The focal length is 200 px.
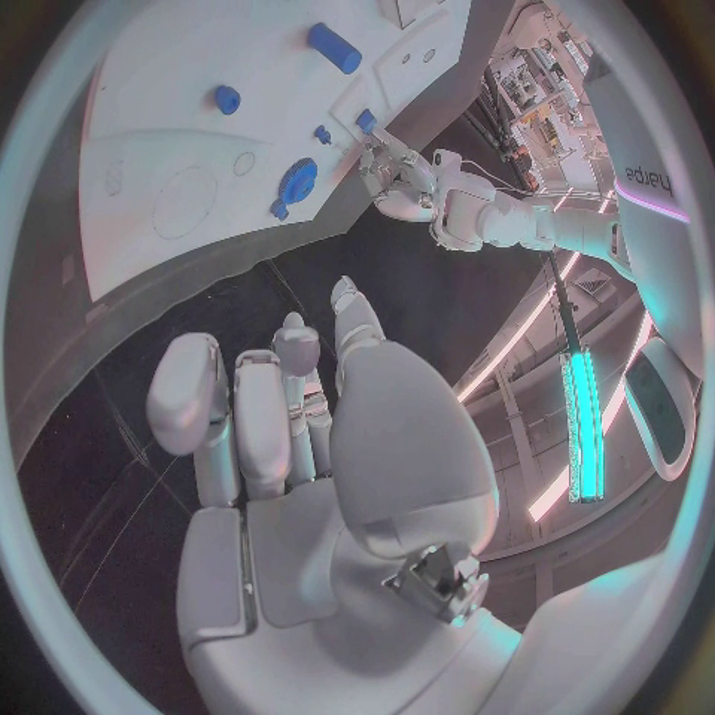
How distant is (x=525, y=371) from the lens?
247.5 centimetres

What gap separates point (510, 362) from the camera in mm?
2703

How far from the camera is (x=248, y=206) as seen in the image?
199mm

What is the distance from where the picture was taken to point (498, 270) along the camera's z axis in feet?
2.85

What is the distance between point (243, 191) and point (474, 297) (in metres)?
1.10

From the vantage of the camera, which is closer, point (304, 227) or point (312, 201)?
point (312, 201)

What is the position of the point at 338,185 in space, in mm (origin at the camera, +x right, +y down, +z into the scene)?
(-25, -297, 373)

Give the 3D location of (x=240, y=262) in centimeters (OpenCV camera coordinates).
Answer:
(-18.7, -12.9, 29.8)

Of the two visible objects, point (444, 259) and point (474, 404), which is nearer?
point (444, 259)

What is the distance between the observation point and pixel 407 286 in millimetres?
935

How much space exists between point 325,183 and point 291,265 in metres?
0.63

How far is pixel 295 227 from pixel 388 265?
60.9 cm

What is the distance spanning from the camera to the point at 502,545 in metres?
1.55

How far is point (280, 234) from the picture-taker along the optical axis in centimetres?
35.4

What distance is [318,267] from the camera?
0.90 meters

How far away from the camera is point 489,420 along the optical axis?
8.057 feet

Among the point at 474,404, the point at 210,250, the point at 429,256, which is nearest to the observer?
the point at 210,250

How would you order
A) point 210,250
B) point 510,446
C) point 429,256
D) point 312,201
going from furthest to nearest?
point 510,446 > point 429,256 > point 312,201 > point 210,250

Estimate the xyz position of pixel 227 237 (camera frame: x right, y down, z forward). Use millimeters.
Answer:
(-155, -121, 208)

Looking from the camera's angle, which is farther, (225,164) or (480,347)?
(480,347)

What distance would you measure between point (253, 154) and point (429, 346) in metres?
1.07

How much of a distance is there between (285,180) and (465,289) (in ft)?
3.26

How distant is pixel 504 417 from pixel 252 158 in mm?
3141
